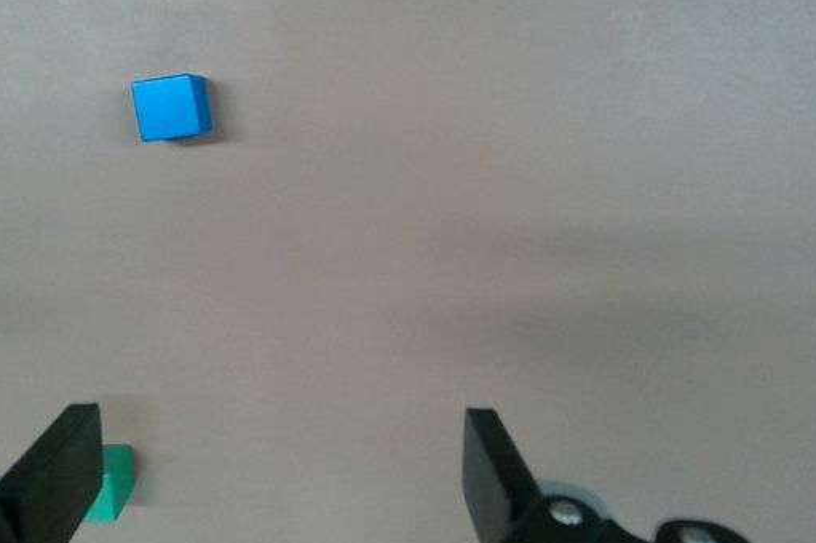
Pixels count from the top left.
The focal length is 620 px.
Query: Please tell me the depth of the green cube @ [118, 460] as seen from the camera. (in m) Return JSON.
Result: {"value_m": 0.576}
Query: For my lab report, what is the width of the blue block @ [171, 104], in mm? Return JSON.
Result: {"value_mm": 59}
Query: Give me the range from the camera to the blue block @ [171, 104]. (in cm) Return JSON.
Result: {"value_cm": 50.1}
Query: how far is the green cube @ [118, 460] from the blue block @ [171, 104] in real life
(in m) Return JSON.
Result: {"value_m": 0.338}
